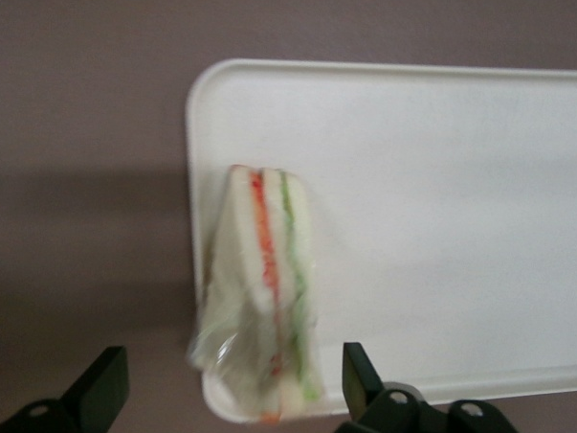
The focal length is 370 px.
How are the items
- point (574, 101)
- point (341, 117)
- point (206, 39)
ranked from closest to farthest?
point (206, 39)
point (341, 117)
point (574, 101)

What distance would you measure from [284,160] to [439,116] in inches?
4.58

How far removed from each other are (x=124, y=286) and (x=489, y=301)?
0.291m

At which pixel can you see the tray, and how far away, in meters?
[436,183], 0.279 meters

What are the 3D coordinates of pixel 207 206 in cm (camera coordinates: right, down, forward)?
(-5.6, -0.7, 25.7)

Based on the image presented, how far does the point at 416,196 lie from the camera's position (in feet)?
0.915

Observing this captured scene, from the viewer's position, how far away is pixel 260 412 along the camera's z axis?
218 mm

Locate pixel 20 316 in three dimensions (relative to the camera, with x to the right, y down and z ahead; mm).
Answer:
(-190, 71, 258)

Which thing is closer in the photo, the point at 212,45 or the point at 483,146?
the point at 212,45

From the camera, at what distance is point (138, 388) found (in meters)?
0.284

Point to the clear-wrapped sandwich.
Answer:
(264,297)

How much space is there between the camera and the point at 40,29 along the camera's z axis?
222mm

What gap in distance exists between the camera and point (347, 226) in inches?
10.86

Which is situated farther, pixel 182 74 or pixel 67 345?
pixel 67 345

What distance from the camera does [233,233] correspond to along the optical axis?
24.0cm

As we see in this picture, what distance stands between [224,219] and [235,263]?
3.2 cm

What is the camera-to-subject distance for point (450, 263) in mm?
296

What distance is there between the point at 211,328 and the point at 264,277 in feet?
0.203

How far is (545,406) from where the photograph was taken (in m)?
0.343
